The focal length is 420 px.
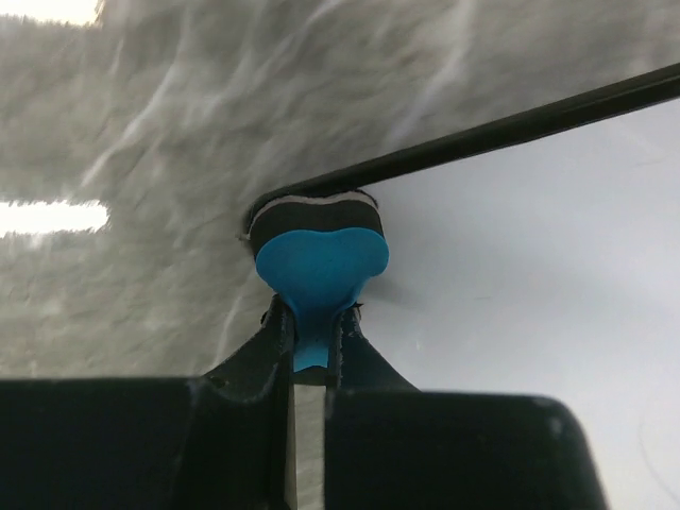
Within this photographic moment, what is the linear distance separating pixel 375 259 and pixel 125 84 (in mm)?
100

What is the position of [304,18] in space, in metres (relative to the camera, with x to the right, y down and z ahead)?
(-0.012, -0.084, 0.145)

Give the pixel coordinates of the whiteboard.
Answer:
(531, 276)

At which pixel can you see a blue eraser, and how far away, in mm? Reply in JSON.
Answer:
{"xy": [319, 264], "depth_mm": 115}

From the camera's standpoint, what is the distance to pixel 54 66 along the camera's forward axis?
0.414 ft

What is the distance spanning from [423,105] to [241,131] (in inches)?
3.04

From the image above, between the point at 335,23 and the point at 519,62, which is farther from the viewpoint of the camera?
the point at 519,62

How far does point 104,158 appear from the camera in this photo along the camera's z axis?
0.142 meters

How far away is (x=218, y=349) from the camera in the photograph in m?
0.194

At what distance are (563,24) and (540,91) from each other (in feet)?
0.092

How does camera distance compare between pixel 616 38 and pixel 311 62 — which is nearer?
pixel 311 62

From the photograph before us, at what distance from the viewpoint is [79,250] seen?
0.501 ft

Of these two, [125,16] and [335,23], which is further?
[335,23]

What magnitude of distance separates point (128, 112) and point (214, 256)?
0.062 m

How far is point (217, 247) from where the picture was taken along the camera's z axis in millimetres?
172

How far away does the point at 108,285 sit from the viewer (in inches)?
6.40

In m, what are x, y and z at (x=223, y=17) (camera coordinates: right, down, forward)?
(-0.038, -0.079, 0.136)

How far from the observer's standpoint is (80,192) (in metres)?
0.144

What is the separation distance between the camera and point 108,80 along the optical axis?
133mm
